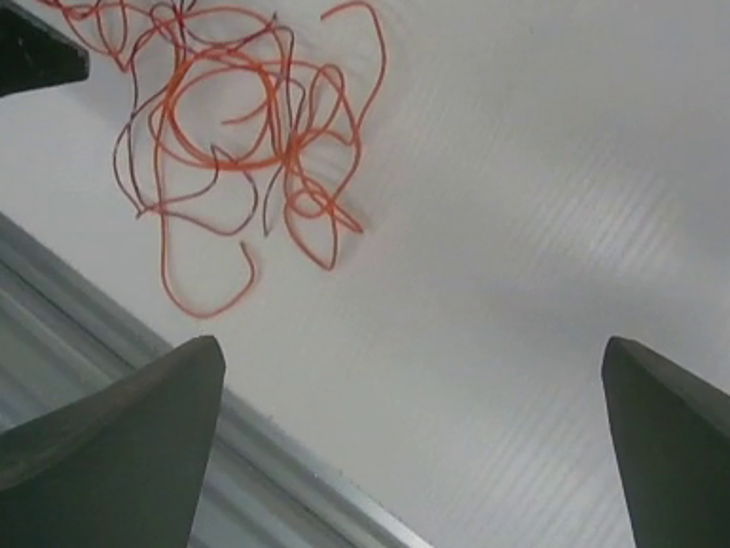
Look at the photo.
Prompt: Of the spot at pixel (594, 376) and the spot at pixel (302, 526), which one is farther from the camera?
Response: The spot at pixel (302, 526)

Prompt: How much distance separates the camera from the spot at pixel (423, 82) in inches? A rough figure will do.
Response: 13 inches

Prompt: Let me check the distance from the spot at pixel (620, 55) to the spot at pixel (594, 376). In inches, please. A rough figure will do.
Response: 5 inches

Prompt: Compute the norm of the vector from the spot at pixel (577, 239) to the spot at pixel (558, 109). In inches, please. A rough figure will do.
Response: 2 inches

